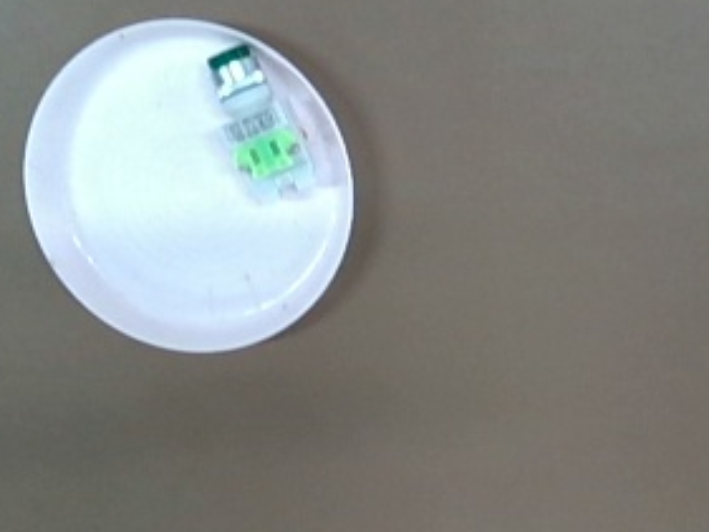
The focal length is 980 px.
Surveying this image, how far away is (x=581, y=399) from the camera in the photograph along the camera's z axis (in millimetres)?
567

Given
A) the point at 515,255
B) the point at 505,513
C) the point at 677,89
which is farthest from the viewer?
the point at 505,513

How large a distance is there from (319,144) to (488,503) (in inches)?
9.39

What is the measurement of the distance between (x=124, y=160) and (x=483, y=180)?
203mm

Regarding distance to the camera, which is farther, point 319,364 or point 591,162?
point 319,364

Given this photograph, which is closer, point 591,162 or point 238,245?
point 591,162

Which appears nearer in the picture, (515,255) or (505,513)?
(515,255)

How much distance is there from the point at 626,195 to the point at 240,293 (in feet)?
0.751

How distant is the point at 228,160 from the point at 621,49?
226mm

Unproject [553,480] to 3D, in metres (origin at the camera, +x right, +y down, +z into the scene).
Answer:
(0.121, 0.130, 0.581)

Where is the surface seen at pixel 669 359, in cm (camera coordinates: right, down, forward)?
(18.4, 5.4, 55.3)

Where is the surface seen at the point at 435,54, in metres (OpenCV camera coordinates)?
(0.045, -0.115, 0.534)

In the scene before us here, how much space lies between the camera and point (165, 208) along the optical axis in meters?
0.576

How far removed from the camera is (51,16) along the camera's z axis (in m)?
0.562

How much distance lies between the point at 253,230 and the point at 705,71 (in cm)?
26.6

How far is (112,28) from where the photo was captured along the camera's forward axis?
558 mm

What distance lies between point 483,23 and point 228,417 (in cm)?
27.7

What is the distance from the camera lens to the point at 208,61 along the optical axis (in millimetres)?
550

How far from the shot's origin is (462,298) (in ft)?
1.849

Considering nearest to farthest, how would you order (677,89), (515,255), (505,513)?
(677,89), (515,255), (505,513)

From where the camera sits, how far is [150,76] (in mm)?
558

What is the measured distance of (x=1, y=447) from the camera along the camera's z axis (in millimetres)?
632

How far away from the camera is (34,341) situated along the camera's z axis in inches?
24.04
